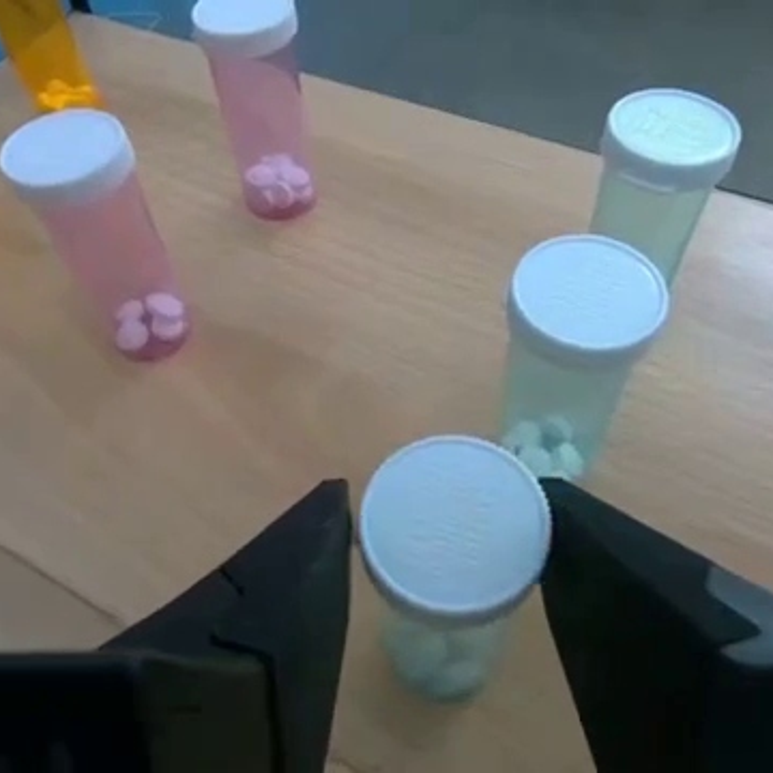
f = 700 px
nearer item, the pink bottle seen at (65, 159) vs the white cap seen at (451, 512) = white cap
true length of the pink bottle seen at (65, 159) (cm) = 6
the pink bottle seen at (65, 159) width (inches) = 1
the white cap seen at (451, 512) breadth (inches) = 1
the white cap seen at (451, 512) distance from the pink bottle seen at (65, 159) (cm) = 11
